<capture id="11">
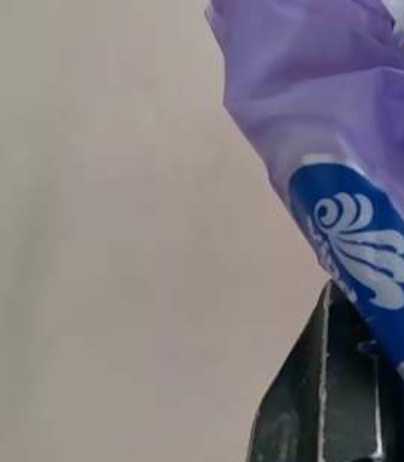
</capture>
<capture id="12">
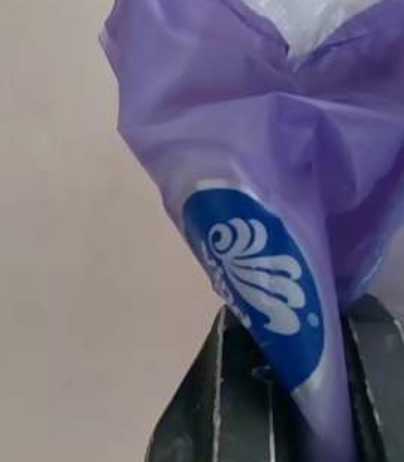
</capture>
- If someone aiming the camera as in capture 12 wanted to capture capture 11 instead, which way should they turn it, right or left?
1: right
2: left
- 2: left
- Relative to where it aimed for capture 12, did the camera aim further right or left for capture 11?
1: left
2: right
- 1: left
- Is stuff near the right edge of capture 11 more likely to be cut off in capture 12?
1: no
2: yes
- 1: no
